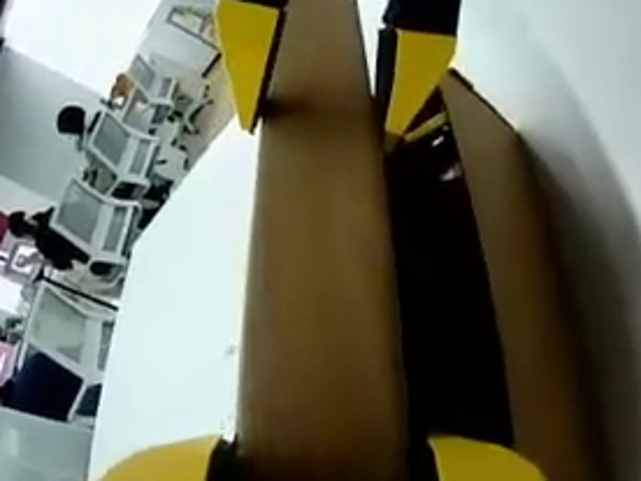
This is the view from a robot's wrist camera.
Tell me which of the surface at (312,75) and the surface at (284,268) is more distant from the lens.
the surface at (312,75)
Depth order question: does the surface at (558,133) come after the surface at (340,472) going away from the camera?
yes
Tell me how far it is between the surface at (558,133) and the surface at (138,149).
3199 millimeters
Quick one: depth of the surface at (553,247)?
253 millimeters
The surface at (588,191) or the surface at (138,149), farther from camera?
the surface at (138,149)
